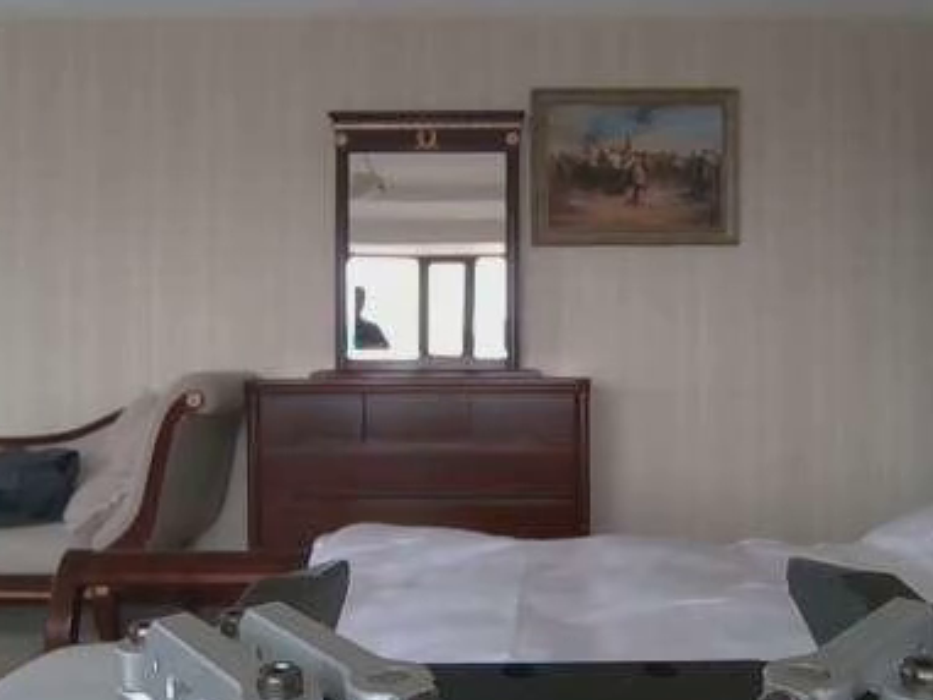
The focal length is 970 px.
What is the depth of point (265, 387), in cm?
322.5
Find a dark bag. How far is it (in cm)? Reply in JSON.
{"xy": [11, 490], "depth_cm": 312.9}
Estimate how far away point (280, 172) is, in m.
3.710
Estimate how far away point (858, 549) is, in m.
1.775
